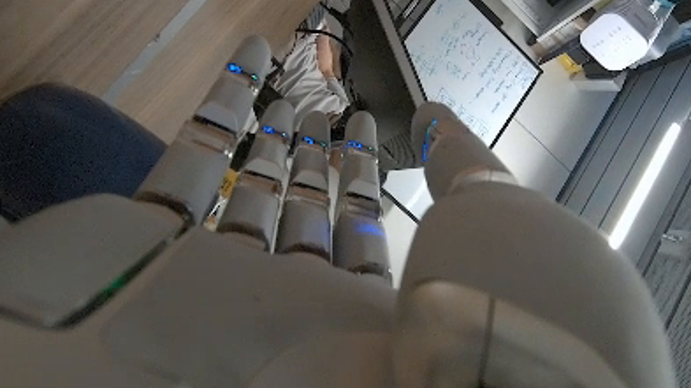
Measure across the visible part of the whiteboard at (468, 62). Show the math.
True size ≈ 75.2 cm
Endpoints: (418, 24), (519, 102)
Size in pixels = √((519 − 418)² + (102 − 24)²) = 128 px
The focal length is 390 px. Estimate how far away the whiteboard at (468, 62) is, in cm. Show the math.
Depth = focal length × true size / size in pixels = 390 × 75.2 / 128 = 229.1 cm
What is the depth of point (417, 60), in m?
2.24
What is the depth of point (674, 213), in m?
1.82
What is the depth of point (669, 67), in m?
2.53
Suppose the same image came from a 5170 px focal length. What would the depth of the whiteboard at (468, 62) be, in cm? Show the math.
Depth = focal length × true size / size in pixels = 5170 × 75.2 / 128 = 3037.4 cm
